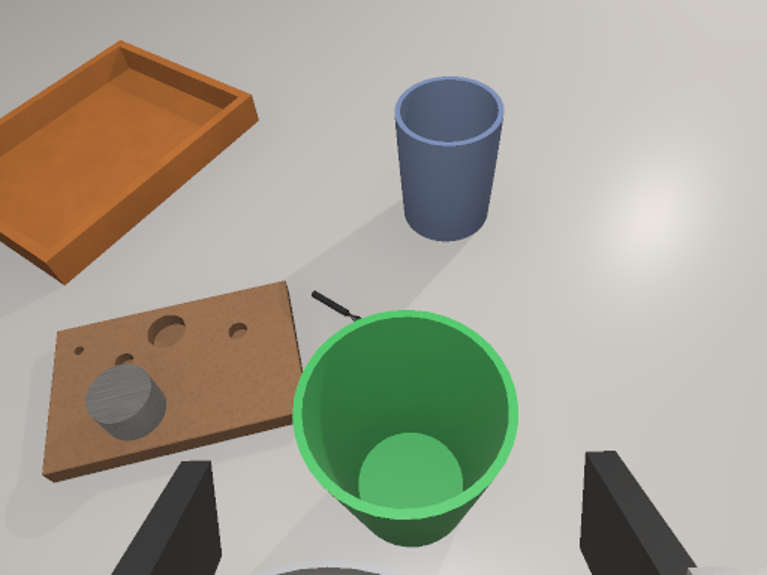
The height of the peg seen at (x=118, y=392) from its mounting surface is 1.9cm.
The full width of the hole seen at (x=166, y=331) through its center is 1.9cm.
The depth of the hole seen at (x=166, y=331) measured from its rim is 0.9cm.
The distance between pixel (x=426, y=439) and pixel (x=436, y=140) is 16.8cm.
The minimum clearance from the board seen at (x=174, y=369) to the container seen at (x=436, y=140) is 7.9cm.
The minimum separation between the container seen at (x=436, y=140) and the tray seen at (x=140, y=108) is 12.7cm.
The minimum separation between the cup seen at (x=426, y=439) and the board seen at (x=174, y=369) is 2.8cm.
